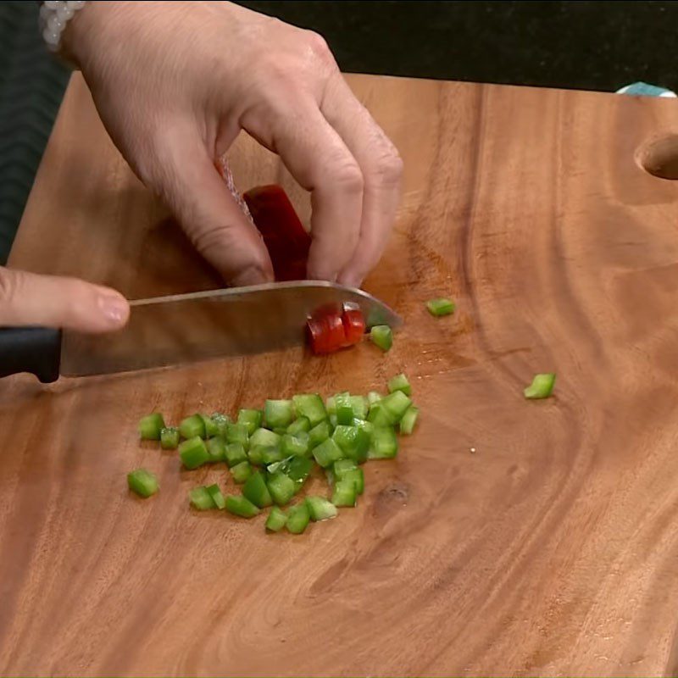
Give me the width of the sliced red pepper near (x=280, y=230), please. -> 0.021 metres
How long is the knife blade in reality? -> 0.152 metres
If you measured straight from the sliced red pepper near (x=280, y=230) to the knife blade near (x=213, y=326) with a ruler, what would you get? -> 0.080 metres
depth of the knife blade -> 0.842 metres
